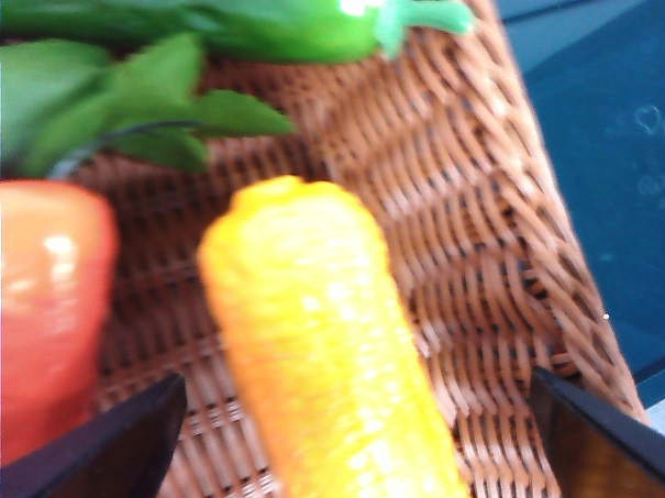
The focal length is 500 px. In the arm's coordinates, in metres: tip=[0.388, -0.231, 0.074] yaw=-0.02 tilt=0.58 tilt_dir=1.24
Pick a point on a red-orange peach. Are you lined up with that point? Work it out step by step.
Red-orange peach: pixel (50, 308)
Going straight down, the gripper lands at: (364, 384)
Offset right in the image ≈ -0.070 m
Offset up in the image ≈ 0.018 m
Image right, in the arm's axes = (cos(yaw), sin(yaw)) = (cos(-0.02), sin(-0.02)) = (1.000, -0.020)
Image up, in the arm's axes = (-sin(yaw), cos(yaw)) = (0.020, 1.000)
Move = offset right · image right + offset up · image up = -0.070 · (1.000, -0.020) + 0.018 · (0.020, 1.000) = (-0.070, 0.019) m
Goal = tip + move = (0.388, -0.231) + (-0.070, 0.019) = (0.318, -0.212) m
Distance to move = √((-0.070)² + 0.019²) = 0.073 m
Lined up (within 0.02 m)? 0.073 ≥ 0.02, so no
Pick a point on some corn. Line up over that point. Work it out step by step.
Corn: pixel (330, 363)
Going straight down, the gripper lands at: (364, 384)
Offset right in the image ≈ -0.009 m
Offset up in the image ≈ 0.005 m
Image right, in the arm's axes = (cos(yaw), sin(yaw)) = (cos(-0.02), sin(-0.02)) = (1.000, -0.020)
Image up, in the arm's axes = (-sin(yaw), cos(yaw)) = (0.020, 1.000)
Move = offset right · image right + offset up · image up = -0.009 · (1.000, -0.020) + 0.005 · (0.020, 1.000) = (-0.009, 0.005) m
Goal = tip + move = (0.388, -0.231) + (-0.009, 0.005) = (0.379, -0.226) m
Distance to move = √((-0.009)² + 0.005²) = 0.010 m
Lined up before moving (within 0.02 m)? 0.010 < 0.02, so yes
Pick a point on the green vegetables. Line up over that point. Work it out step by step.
Green vegetables: pixel (166, 122)
Going straight down, the gripper lands at: (364, 384)
Offset right in the image ≈ -0.050 m
Offset up in the image ≈ 0.066 m
Image right, in the arm's axes = (cos(yaw), sin(yaw)) = (cos(-0.02), sin(-0.02)) = (1.000, -0.020)
Image up, in the arm's axes = (-sin(yaw), cos(yaw)) = (0.020, 1.000)
Move = offset right · image right + offset up · image up = -0.050 · (1.000, -0.020) + 0.066 · (0.020, 1.000) = (-0.049, 0.067) m
Goal = tip + move = (0.388, -0.231) + (-0.049, 0.067) = (0.339, -0.164) m
Distance to move = √((-0.049)² + 0.067²) = 0.083 m
Lined up before moving (within 0.02 m)? 0.083 ≥ 0.02, so no
